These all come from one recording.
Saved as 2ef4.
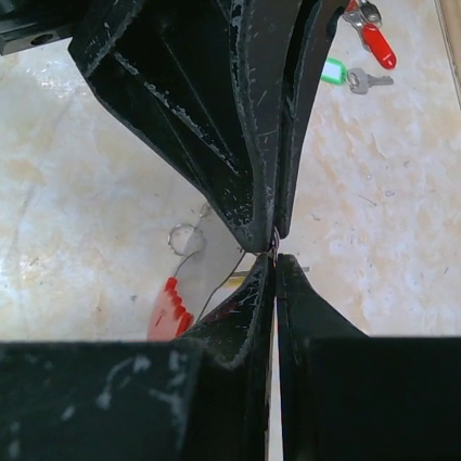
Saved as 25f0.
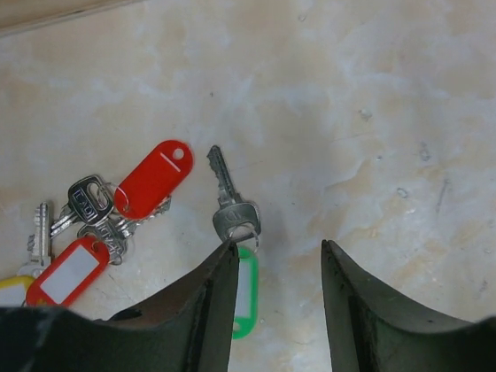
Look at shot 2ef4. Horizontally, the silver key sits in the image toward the right.
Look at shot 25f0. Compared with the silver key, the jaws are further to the right in the image.
